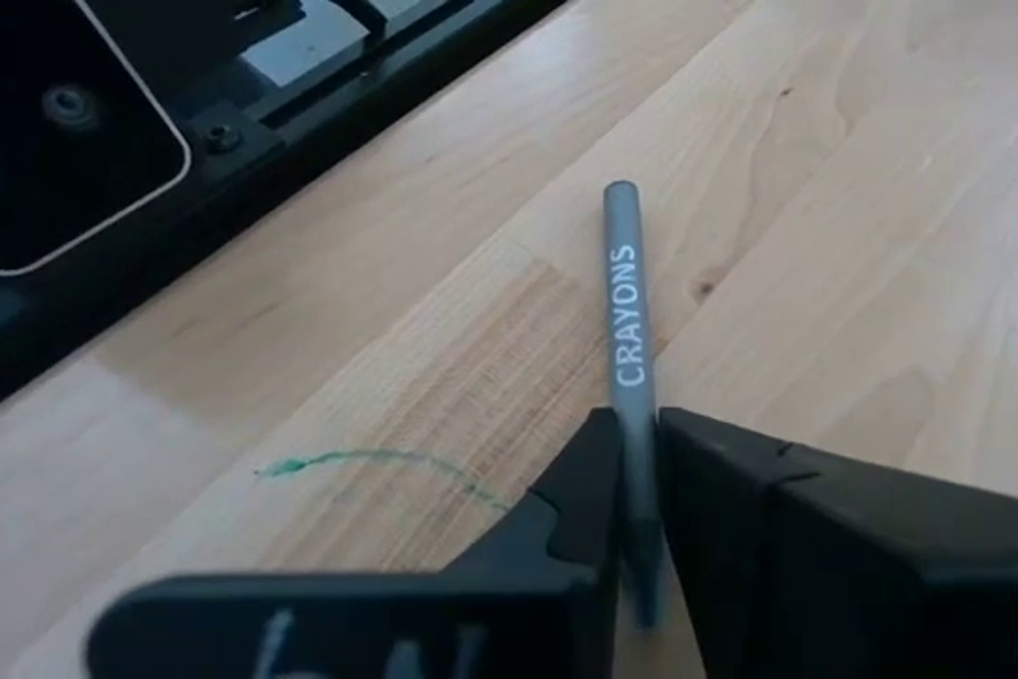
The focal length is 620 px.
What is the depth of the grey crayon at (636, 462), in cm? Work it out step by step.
Actual size ≈ 8.8 cm
Opposite edges: (618, 181), (648, 629)
Size in the image = √((648 - 618)² + (629 - 181)²) = 449 px
Depth = focal length × actual size / size in the image = 620 × 8.8 / 449 = 12.2 cm
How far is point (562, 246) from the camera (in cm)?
13.5
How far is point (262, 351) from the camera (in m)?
0.123
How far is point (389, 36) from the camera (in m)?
0.169
